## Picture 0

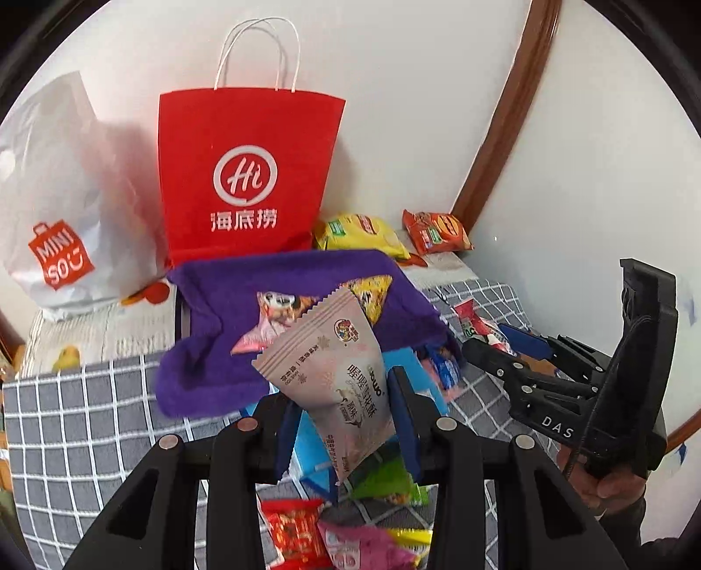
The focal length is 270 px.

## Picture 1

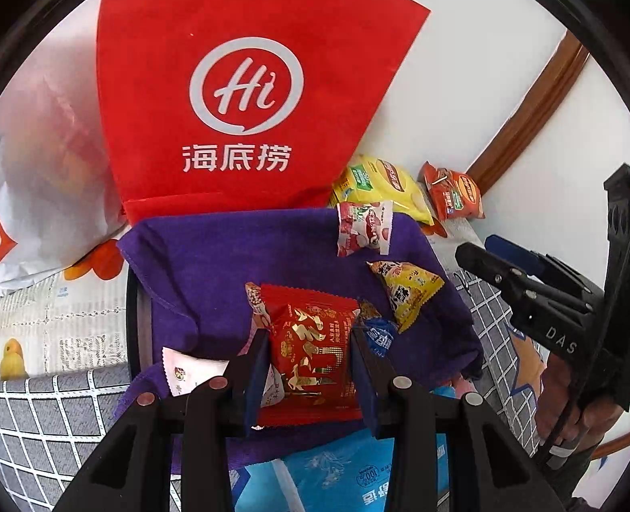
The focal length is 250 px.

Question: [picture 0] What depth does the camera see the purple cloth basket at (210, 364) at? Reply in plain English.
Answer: Relative to the camera, the purple cloth basket at (210, 364) sits at a depth of 26.8cm.

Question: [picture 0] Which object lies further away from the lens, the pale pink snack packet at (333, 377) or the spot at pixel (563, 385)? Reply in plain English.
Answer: Between the pale pink snack packet at (333, 377) and the spot at pixel (563, 385), the object deeper in the scene is the spot at pixel (563, 385).

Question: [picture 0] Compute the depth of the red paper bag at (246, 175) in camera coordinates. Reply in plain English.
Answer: The range from the camera to the red paper bag at (246, 175) is 30.0cm.

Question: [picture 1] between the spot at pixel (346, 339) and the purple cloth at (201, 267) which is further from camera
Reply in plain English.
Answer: For the spot at pixel (346, 339) versus the purple cloth at (201, 267), the deeper object is the purple cloth at (201, 267).

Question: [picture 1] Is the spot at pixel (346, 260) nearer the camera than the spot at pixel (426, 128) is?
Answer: Yep

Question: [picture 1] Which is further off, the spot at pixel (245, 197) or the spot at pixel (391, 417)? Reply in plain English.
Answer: Comparing the spot at pixel (391, 417) and the spot at pixel (245, 197), the more distant object is the spot at pixel (245, 197).

